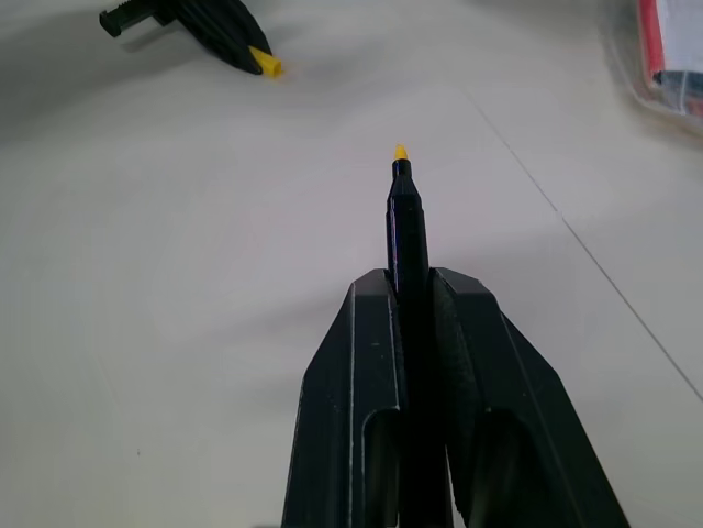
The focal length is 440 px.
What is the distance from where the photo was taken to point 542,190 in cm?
28.9

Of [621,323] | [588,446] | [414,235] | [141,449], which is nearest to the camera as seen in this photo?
[588,446]

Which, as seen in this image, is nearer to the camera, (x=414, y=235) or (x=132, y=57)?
(x=414, y=235)

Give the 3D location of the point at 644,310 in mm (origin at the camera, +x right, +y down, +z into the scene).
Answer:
(171, 27, 246)

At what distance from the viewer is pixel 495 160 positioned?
0.299 m

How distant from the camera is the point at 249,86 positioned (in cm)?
31.0

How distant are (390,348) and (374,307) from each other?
0.011 meters

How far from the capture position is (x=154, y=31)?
332 millimetres

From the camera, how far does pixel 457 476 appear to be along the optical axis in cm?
6.5

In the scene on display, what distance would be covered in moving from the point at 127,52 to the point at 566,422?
364 mm

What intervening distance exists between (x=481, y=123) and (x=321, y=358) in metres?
0.297

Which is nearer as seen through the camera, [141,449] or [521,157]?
[141,449]

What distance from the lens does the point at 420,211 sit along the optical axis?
3.92 inches

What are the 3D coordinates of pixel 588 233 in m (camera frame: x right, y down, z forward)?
(0.154, -0.019, 0.274)

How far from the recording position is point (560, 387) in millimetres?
62

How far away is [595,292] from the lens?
0.249m
